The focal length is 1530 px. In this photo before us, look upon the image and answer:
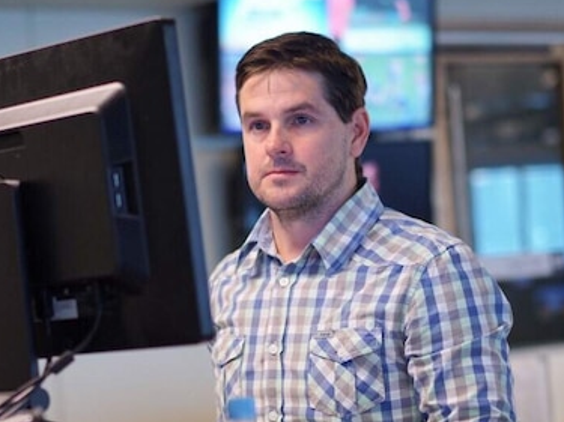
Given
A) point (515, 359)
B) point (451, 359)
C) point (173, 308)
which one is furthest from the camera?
point (515, 359)

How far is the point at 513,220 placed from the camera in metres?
6.94

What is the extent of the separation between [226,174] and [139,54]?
13.9 ft

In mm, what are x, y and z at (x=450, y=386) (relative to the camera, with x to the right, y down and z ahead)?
(230, 240, 2081)

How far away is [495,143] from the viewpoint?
275 inches

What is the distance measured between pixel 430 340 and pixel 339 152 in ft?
1.15

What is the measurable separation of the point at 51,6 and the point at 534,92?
8.72ft

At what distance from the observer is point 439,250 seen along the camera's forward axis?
2174 millimetres

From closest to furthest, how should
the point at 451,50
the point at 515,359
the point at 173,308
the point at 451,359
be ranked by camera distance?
the point at 173,308, the point at 451,359, the point at 515,359, the point at 451,50

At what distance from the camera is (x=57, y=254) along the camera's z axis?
1.59m

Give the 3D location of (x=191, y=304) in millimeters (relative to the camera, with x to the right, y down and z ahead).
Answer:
(-92, 95, 1549)

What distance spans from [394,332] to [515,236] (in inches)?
191

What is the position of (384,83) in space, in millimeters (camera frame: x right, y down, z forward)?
(410, -513, 6164)

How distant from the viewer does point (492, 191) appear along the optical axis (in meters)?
6.90

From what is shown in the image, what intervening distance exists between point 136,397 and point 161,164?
385 cm

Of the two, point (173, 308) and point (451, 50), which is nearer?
point (173, 308)

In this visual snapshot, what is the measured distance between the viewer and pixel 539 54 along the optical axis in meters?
7.14

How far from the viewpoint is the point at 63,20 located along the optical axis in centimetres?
541

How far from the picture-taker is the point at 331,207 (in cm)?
230

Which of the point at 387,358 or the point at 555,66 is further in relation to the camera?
the point at 555,66

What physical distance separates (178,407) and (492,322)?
3.39 m

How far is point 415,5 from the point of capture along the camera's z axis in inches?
246

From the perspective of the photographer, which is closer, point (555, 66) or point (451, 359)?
point (451, 359)
